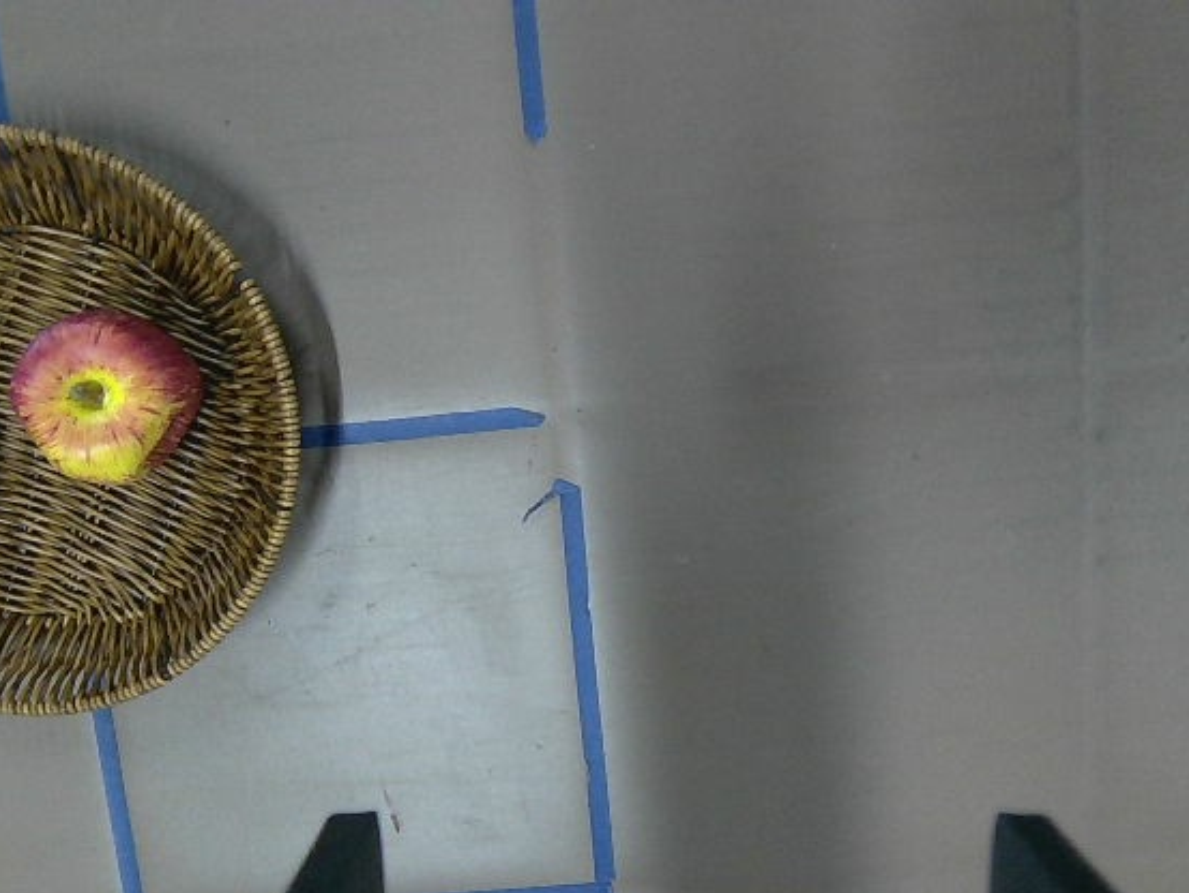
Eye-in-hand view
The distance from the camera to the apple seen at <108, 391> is 16 in.
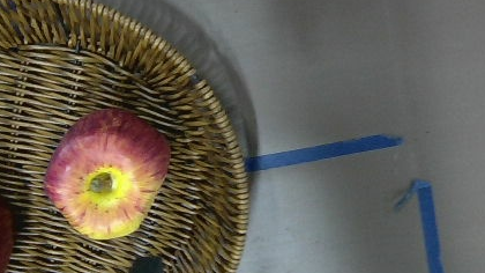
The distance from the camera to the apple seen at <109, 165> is 11 in.
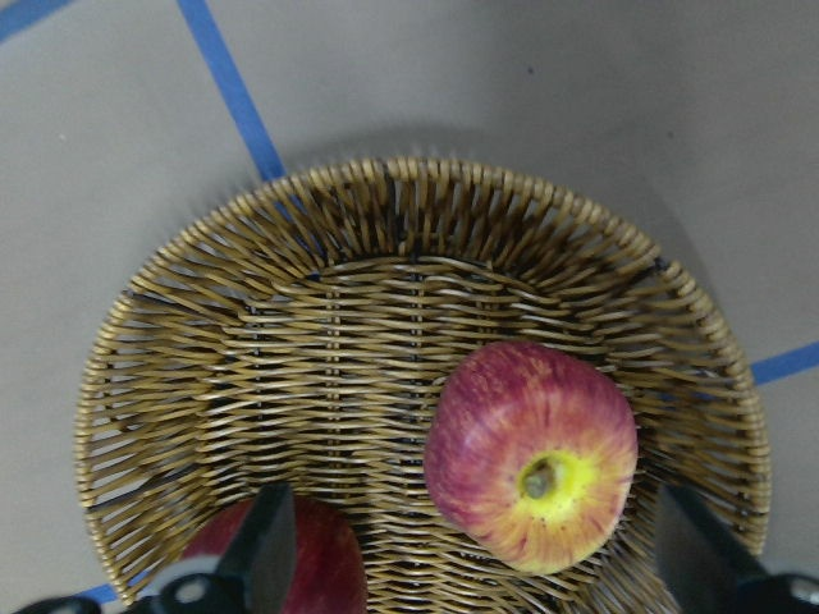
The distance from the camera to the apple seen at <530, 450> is 7 in.
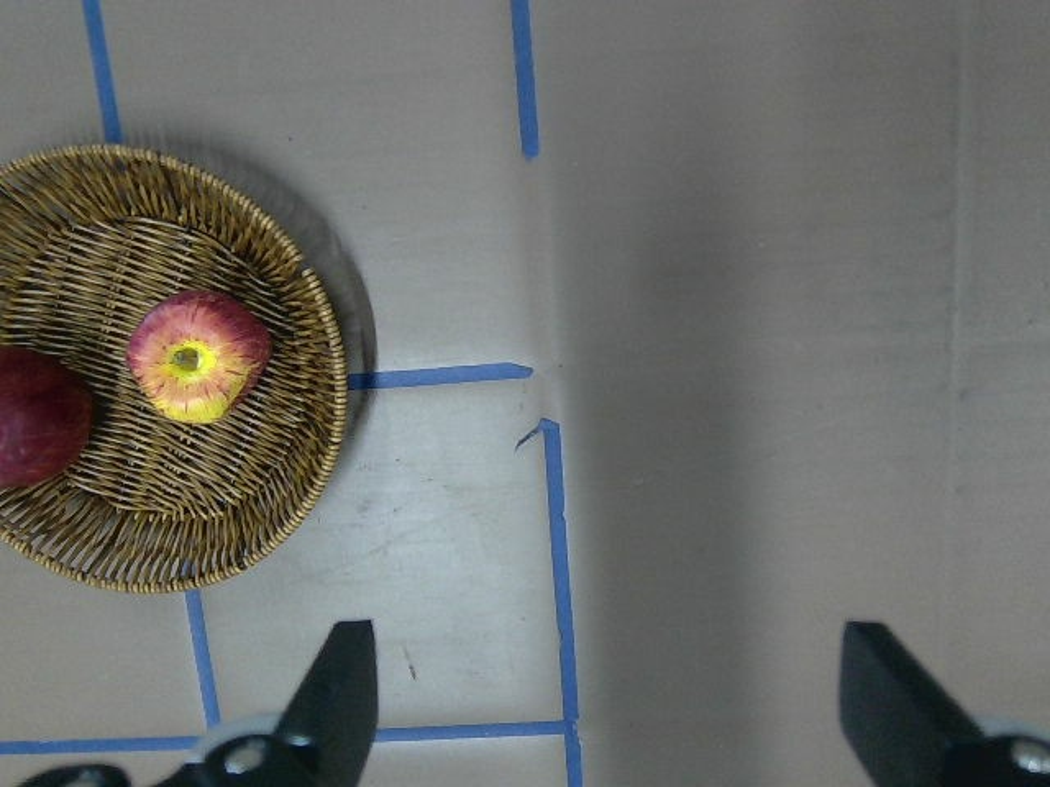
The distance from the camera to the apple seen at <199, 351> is 16 in.
